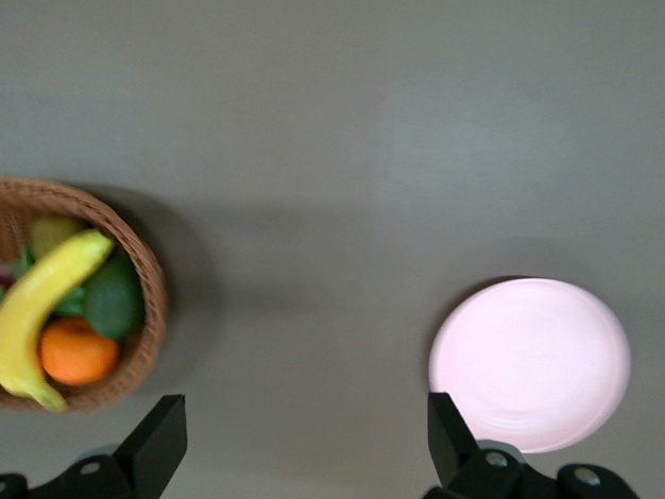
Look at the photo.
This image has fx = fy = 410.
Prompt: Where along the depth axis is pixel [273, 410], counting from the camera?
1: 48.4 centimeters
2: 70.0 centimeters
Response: 1

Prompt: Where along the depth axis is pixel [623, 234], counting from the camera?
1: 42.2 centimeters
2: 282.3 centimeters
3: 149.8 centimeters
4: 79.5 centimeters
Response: 1

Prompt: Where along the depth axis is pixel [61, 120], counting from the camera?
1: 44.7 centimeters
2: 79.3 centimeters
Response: 1

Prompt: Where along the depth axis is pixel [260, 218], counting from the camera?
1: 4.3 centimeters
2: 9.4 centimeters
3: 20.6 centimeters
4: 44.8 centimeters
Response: 4

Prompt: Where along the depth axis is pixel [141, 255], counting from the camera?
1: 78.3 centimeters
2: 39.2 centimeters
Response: 2

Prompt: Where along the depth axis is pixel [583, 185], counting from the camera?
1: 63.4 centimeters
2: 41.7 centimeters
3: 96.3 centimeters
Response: 2

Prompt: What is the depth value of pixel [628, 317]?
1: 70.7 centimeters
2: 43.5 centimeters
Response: 2

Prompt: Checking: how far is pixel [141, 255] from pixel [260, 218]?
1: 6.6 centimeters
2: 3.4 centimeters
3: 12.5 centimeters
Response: 3

